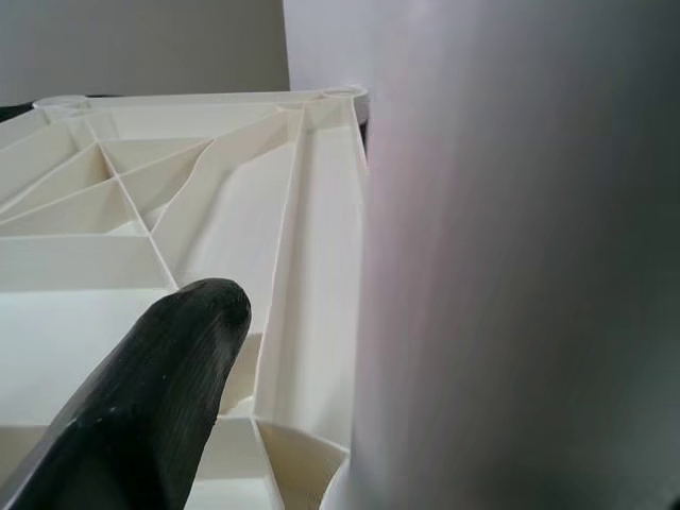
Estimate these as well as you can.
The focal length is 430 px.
| camera-to-point at 83,132 distance | 0.374 m |
| distance the point at 197,384 to the point at 432,225 | 0.045 m |
| the point at 56,111/the point at 437,196 farther from lens | The point at 56,111 |
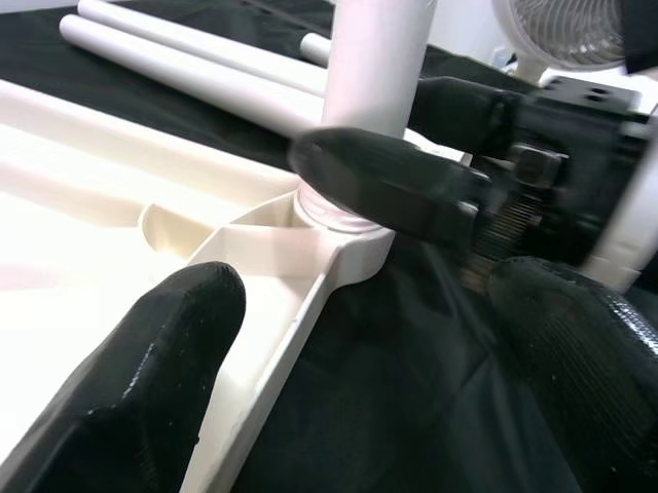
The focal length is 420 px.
| camera-to-point at 225,197 distance | 0.213 m |
| distance the point at 407,149 to the point at 506,234 | 0.037 m |
| the point at 629,203/the point at 287,290 farther from lens | The point at 287,290 |
